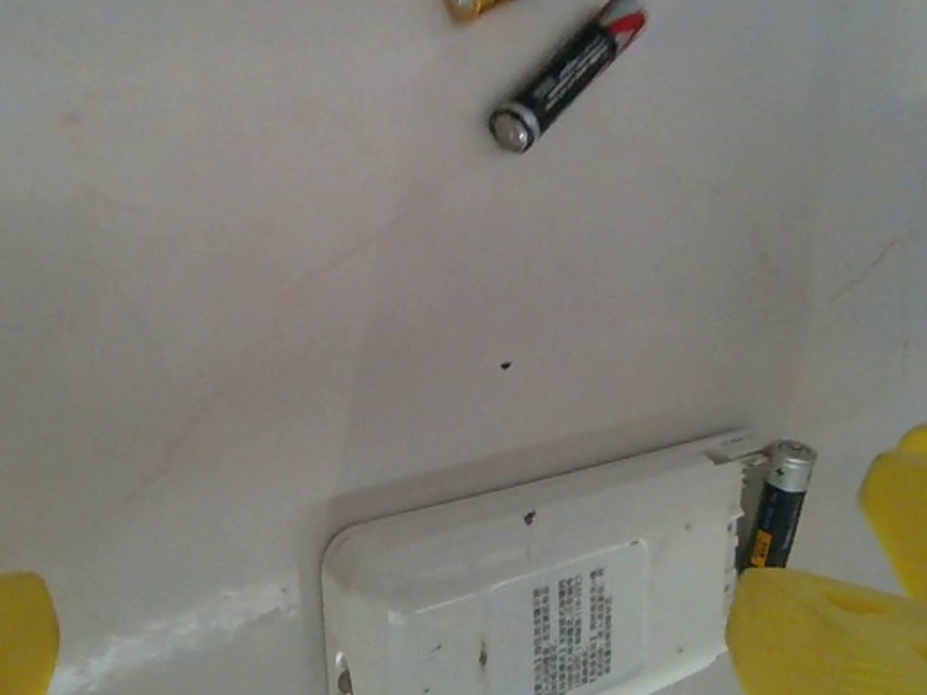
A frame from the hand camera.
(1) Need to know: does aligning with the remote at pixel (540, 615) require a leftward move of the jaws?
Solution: No.
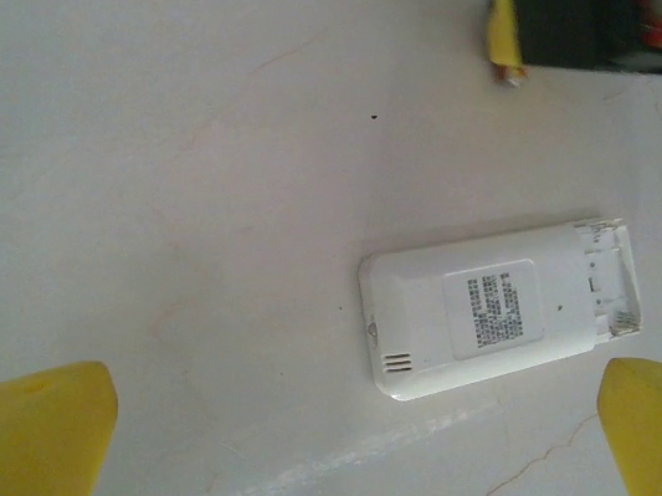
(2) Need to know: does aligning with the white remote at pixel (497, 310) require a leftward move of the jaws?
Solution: No.
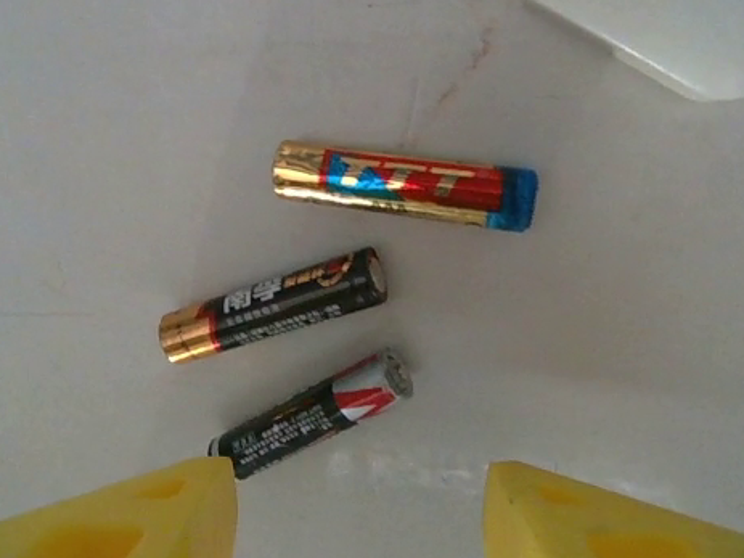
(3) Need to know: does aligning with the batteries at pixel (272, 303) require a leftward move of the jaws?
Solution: Yes.
